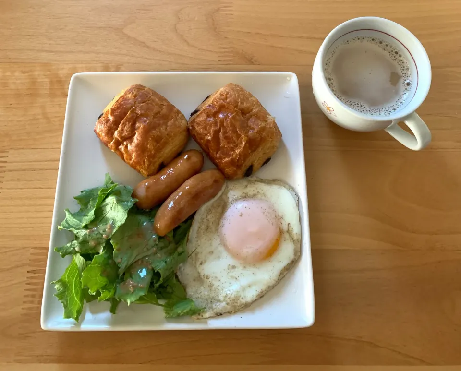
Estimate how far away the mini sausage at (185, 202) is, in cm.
31.8
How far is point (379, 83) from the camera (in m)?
0.33
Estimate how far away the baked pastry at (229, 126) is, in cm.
33.4
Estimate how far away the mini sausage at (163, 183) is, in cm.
32.6
